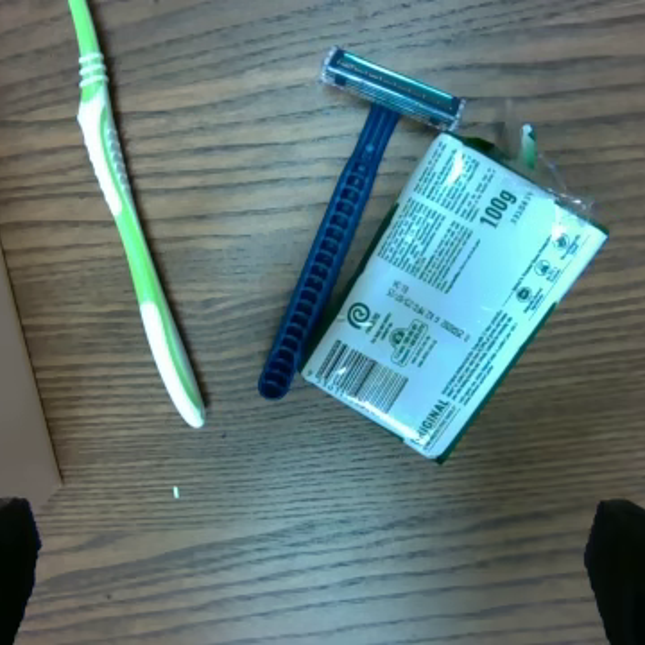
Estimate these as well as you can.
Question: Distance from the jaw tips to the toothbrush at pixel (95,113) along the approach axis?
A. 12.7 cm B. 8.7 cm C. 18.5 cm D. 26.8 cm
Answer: A

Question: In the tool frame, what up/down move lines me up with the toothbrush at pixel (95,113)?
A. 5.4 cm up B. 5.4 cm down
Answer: A

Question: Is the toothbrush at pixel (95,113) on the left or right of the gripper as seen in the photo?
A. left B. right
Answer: A

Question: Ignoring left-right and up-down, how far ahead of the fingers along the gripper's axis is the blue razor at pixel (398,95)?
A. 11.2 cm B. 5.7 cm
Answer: A

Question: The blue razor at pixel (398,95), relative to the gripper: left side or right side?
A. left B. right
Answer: B

